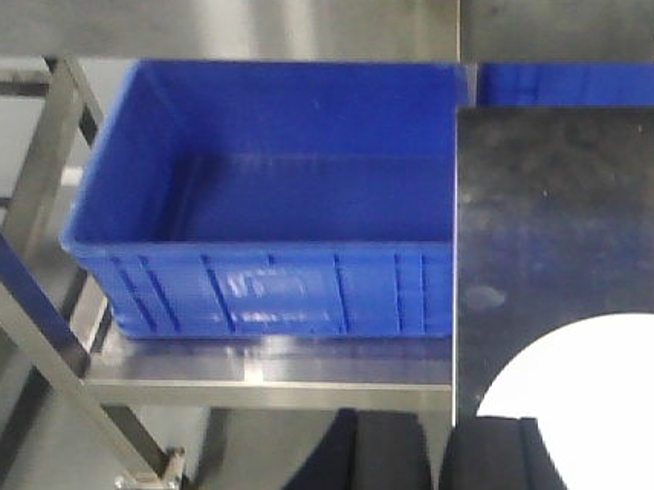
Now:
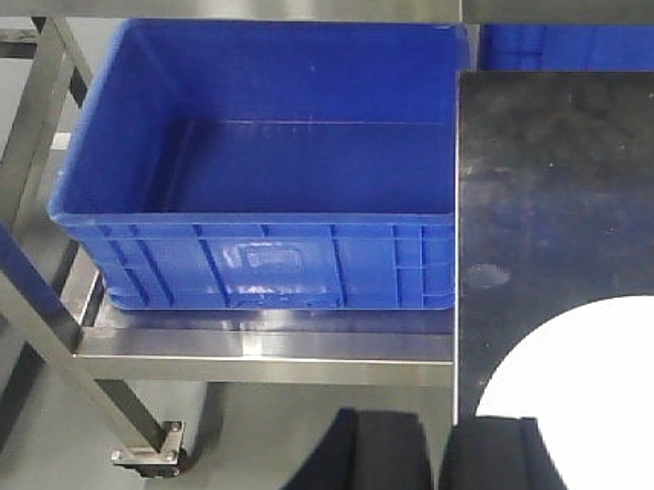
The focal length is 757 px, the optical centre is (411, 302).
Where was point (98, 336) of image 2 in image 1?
[105, 362]
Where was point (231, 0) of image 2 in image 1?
[241, 41]
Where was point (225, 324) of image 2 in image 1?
[229, 350]
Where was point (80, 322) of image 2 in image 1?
[88, 349]
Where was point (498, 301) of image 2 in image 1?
[495, 320]
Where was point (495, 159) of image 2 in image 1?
[492, 188]
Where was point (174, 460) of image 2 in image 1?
[177, 486]
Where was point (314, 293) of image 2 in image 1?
[316, 320]
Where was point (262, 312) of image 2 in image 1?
[265, 338]
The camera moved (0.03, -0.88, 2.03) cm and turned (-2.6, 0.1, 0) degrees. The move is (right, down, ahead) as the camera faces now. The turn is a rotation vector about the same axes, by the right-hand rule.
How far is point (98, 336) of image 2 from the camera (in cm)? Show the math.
Same point in image 1: (105, 362)
Lens distortion: small
Corrected for the turn = (105, 362) rotated by (2.6, -0.1, 0) degrees = (104, 328)
Parallax in y = 328 - 336 = -8 px, too small to triangulate
Depth by eye ≈ 88.6 cm
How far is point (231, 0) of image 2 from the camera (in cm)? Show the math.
Same point in image 1: (241, 41)
Lens distortion: small
Corrected for the turn = (241, 41) rotated by (2.6, -0.1, 0) degrees = (237, 2)
Parallax in x = 237 - 231 = 6 px, too small to triangulate
Depth by eye ≈ 46.4 cm
